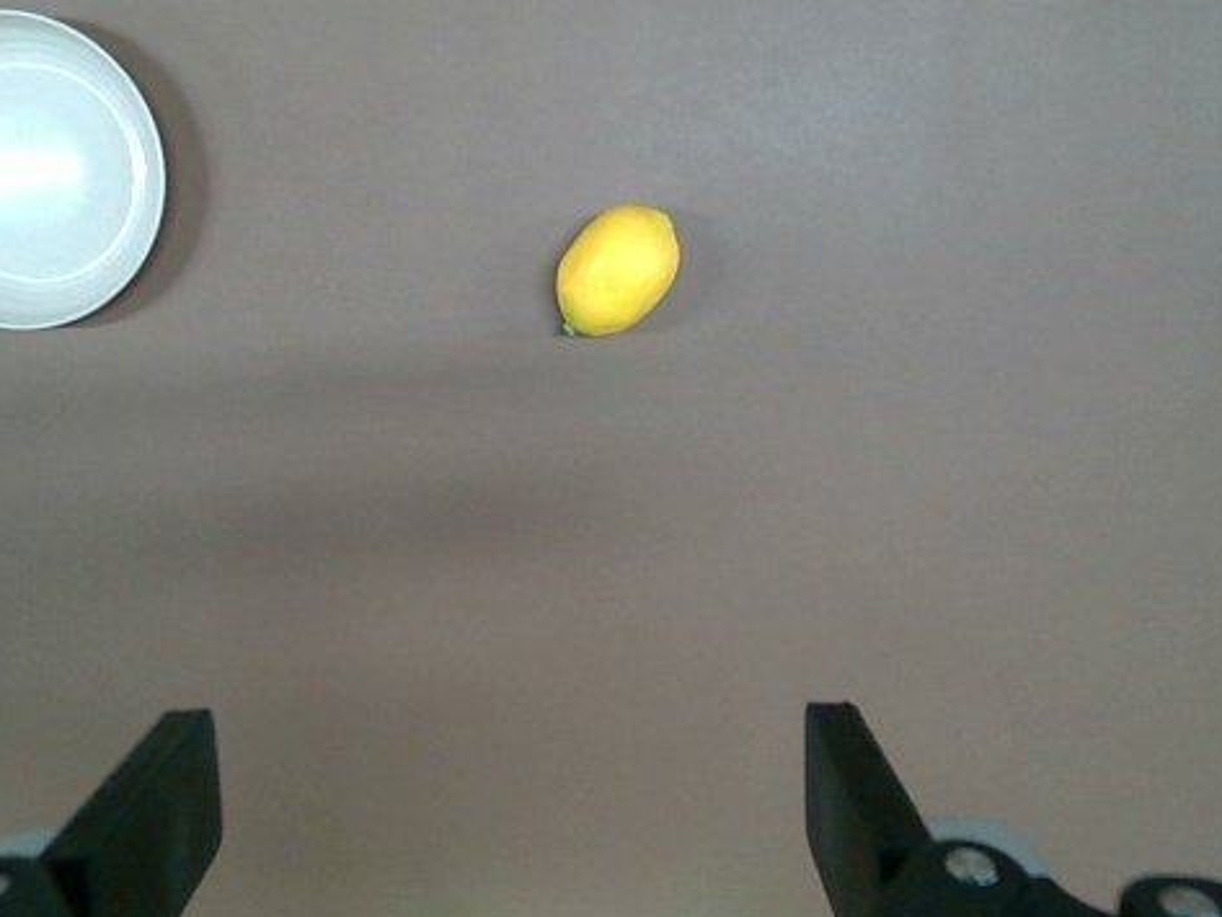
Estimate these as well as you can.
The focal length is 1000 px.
The yellow lemon is approximately 2.9in in width.
In this image, the depth of the beige-pink plate is roughly 25.3in.
The actual distance between the yellow lemon at column 618, row 269 and the beige-pink plate at column 11, row 169 is close to 15.8in.
Measured from the camera, the yellow lemon is 23.1in away.
